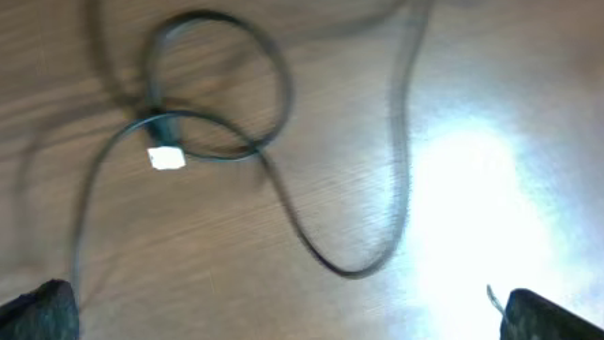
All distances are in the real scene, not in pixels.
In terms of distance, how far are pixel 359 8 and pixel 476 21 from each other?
68 millimetres

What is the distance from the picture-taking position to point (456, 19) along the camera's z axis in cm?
24.1

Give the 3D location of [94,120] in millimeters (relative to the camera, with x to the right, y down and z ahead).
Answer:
(-108, -26, 227)

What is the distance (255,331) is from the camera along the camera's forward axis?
0.299m

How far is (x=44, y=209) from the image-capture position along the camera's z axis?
24.1cm

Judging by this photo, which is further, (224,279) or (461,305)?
(461,305)

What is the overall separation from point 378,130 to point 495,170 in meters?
0.086

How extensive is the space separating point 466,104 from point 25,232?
26.3cm

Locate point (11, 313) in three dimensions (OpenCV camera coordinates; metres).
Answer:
(-0.050, 0.024, 0.075)

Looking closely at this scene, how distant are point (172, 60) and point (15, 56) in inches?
2.94

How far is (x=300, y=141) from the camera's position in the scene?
0.252m

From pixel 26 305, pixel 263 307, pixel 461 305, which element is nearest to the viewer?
pixel 26 305

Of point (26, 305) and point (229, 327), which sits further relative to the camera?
point (229, 327)

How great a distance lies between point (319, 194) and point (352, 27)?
98 mm

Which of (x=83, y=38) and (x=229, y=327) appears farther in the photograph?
(x=229, y=327)

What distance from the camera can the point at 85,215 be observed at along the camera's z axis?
246mm

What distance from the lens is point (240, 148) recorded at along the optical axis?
0.247 m

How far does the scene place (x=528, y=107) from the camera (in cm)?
27.0

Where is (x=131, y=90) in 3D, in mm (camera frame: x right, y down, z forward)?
(-88, -41, 225)

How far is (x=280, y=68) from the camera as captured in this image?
23.4 cm

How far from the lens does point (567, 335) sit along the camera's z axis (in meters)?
0.076

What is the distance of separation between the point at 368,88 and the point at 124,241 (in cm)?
16.5

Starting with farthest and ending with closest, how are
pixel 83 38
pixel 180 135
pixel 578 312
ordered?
pixel 578 312 > pixel 180 135 > pixel 83 38
